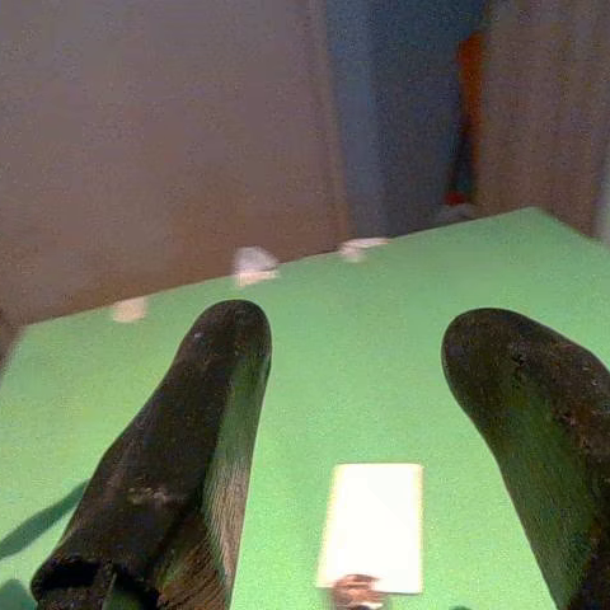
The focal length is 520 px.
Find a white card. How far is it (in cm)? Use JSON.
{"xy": [371, 525], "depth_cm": 27.8}
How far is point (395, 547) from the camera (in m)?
0.27
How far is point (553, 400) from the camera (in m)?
0.07
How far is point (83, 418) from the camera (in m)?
0.39
